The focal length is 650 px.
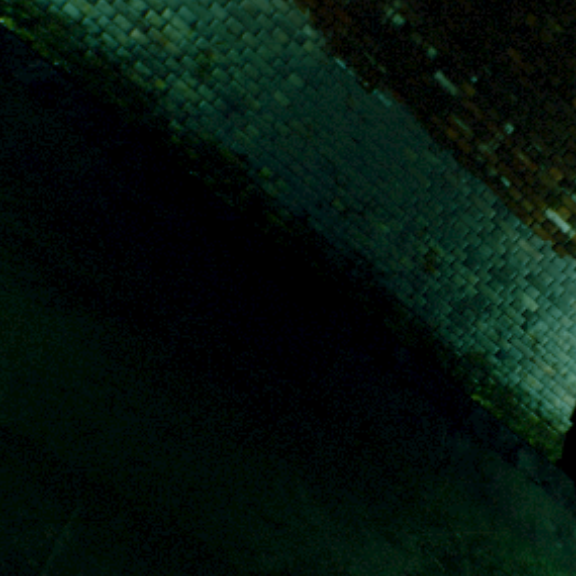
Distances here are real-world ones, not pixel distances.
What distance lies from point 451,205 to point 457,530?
8.81 ft

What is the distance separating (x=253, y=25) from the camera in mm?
5224

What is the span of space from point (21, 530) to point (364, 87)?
4119 mm

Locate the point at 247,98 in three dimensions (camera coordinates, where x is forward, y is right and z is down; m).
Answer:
(5.39, -0.28, -1.56)

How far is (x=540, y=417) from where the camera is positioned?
612 cm

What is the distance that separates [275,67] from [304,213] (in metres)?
1.22

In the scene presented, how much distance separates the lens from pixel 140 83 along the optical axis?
17.8 feet

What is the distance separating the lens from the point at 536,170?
540 cm

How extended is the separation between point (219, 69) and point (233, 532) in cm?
358

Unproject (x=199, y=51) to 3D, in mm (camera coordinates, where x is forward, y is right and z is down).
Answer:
(5312, -651, -1893)

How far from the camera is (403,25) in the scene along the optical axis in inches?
201

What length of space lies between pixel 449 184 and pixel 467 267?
789 mm

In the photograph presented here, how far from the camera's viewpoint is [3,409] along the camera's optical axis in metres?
3.05

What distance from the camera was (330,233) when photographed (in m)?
5.68

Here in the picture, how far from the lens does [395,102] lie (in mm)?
5324

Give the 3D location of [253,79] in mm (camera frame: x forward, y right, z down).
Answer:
(5352, -231, -1704)

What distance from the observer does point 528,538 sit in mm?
5578

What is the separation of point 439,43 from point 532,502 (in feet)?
14.1
